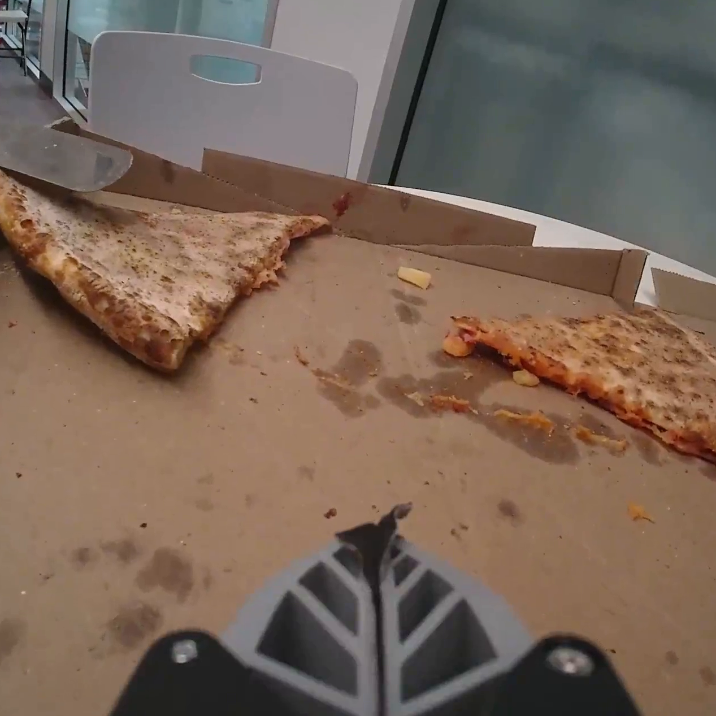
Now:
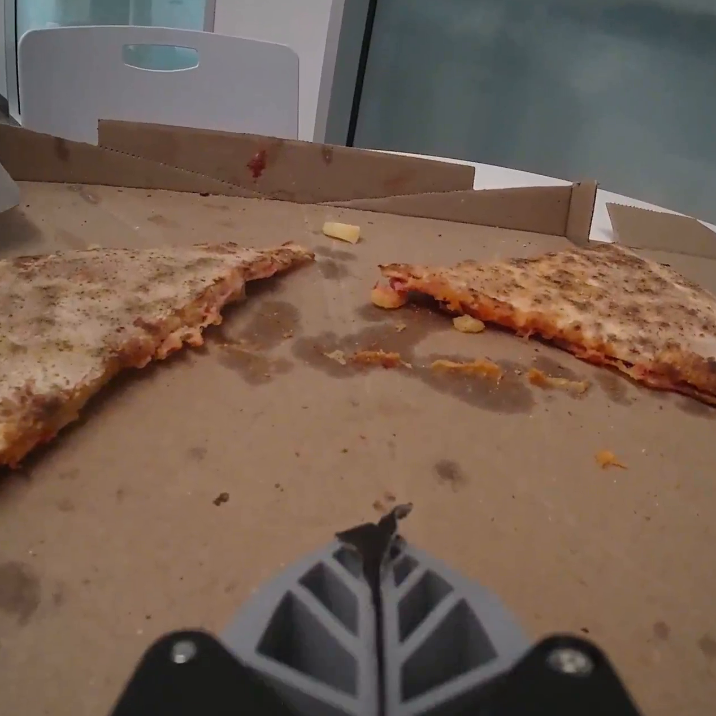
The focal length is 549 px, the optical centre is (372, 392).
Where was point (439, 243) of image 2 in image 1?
[494, 293]
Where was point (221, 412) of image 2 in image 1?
[323, 440]
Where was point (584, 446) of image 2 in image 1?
[619, 498]
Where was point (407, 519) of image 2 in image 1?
[477, 548]
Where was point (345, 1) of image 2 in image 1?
[408, 31]
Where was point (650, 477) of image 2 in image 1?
[672, 530]
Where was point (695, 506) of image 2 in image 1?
[708, 559]
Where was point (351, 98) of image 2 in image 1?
[403, 124]
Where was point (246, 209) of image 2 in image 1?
[323, 244]
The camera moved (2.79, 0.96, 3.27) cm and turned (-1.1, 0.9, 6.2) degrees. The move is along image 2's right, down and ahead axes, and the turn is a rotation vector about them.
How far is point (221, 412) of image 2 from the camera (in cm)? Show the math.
In image 1: (323, 440)
Lens distortion: small
Corrected for the turn = (323, 440) rotated by (1.1, -0.9, -6.2) degrees = (319, 435)
Disparity in x = 319 - 221 = 98 px
Pixels from centre = 319 - 372 = -53 px
Depth = (focal length * move right - pixels from centre * move ahead) / disparity = (549 * 2.79 - (-53) * 3.27) / 98 = (1531.71 - (-173.31)) / 98 = 1705.02 / 98 = 17.4 cm
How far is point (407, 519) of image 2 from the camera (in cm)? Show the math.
In image 1: (477, 548)
Lens distortion: small
Corrected for the turn = (477, 548) rotated by (1.1, -0.9, -6.2) degrees = (483, 525)
Disparity in x = 483 - 407 = 76 px
Pixels from centre = 483 - 372 = 111 px
Depth = (focal length * move right - pixels from centre * move ahead) / disparity = (549 * 2.79 - 111 * 3.27) / 76 = (1531.71 - 362.97) / 76 = 1168.74 / 76 = 15.4 cm
